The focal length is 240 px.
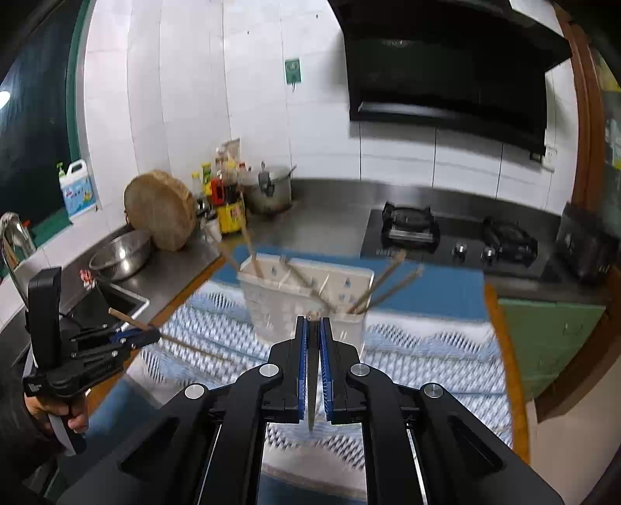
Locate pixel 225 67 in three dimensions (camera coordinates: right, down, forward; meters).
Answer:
(-0.433, -1.006, 0.858)

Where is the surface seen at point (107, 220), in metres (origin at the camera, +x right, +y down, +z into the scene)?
(-0.856, -0.187, 0.729)

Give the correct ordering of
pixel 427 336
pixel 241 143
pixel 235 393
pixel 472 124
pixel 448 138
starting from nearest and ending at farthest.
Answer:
pixel 235 393
pixel 427 336
pixel 472 124
pixel 448 138
pixel 241 143

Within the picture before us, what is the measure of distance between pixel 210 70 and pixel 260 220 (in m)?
0.799

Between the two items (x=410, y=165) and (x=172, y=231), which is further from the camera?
(x=410, y=165)

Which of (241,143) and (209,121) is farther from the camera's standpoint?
(241,143)

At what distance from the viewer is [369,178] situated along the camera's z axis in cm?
99.5

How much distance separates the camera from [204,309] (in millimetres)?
488

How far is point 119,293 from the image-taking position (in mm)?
581

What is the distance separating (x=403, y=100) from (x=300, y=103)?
0.453 metres

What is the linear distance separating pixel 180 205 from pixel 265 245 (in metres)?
0.318

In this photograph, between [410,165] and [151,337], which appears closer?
[151,337]

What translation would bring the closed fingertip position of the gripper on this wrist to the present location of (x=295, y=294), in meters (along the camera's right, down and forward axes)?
(-0.019, 0.003, 0.176)

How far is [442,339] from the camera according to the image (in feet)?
1.223

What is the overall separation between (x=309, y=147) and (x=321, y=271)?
84.4 centimetres

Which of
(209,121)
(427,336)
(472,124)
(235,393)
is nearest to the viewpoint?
(235,393)

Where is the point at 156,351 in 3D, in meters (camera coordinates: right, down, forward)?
(-0.306, 0.175, 0.385)

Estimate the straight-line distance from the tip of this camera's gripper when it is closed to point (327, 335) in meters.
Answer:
0.027

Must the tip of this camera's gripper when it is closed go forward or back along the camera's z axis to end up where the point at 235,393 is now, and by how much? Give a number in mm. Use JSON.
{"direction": "back", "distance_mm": 63}

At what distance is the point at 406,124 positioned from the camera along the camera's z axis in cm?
81.2

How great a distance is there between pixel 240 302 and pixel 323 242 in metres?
0.358

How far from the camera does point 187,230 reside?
0.732 m

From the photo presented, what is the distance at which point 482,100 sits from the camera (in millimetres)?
573

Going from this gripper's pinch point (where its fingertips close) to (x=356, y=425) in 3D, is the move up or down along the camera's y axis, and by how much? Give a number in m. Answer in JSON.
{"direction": "down", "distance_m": 0.184}

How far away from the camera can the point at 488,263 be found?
0.599 meters

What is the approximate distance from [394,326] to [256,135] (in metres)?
1.057

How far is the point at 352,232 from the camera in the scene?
0.827 m
